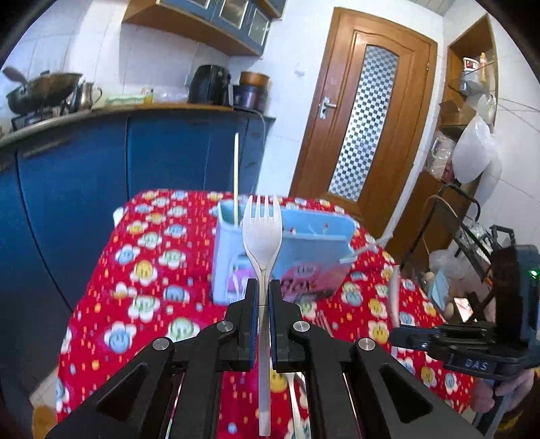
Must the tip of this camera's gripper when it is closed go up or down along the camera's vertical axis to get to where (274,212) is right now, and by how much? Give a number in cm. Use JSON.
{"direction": "up", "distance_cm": 4.8}

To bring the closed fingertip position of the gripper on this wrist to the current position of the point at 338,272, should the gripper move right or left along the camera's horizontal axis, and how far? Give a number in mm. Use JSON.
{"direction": "right", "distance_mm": 101}

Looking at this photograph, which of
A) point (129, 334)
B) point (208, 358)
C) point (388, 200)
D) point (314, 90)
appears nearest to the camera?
point (208, 358)

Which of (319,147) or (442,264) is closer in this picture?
(442,264)

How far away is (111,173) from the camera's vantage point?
1.683ft

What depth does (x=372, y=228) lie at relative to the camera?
1563 mm

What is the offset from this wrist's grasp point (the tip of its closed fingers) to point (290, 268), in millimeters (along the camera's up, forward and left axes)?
(-7, 99, -29)

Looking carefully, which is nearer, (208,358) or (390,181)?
(208,358)

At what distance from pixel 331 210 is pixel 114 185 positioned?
0.693 metres

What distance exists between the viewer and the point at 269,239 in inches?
5.30

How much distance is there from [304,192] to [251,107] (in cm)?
78.4

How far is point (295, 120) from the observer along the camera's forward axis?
56.84 inches

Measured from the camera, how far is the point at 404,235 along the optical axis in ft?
4.150

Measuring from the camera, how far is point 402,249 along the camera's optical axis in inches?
49.24

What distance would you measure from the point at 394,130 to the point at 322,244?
1.501m

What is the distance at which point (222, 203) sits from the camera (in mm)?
236

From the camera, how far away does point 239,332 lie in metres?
0.079

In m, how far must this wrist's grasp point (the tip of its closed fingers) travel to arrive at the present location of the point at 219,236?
0.097

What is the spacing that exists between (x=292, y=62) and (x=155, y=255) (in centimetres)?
168.1

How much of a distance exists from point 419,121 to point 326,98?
28.71 inches

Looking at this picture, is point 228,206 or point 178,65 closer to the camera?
point 228,206

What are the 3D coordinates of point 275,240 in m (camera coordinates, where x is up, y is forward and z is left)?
(-0.006, 0.134, -0.006)

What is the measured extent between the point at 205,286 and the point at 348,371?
249 millimetres

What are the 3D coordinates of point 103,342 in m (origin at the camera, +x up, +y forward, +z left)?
(-0.120, 0.150, 0.175)

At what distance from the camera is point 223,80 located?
3.316 feet

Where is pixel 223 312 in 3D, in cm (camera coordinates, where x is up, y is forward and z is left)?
(-9.7, 23.5, 5.1)

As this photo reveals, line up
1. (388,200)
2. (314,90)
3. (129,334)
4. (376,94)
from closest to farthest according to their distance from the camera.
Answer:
1. (129,334)
2. (376,94)
3. (314,90)
4. (388,200)
